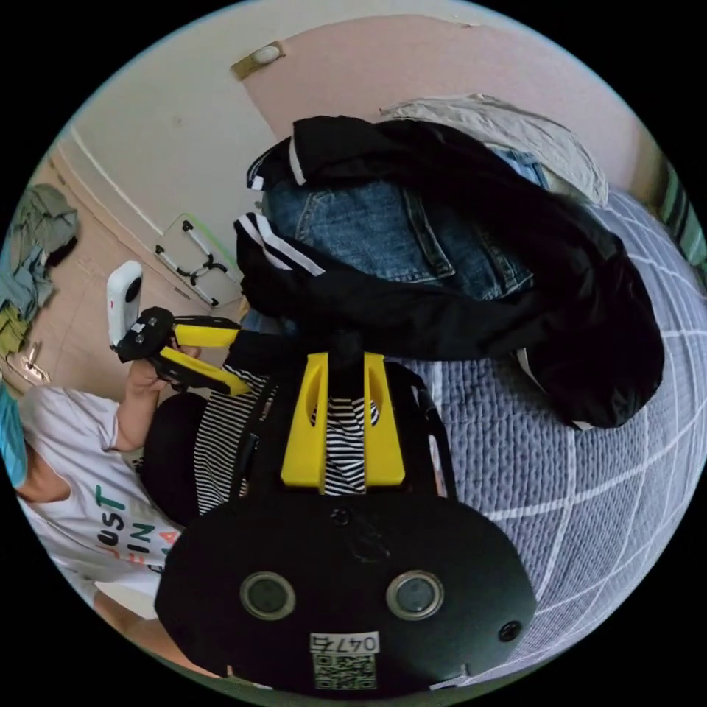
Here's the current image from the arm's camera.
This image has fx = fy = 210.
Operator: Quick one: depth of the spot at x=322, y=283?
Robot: 5.8 in
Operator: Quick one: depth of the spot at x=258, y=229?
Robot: 6.7 in
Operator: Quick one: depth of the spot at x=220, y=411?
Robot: 7.7 in
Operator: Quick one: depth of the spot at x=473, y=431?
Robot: 6.0 in
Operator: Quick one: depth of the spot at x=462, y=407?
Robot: 6.5 in
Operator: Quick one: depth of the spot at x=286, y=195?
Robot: 6.6 in
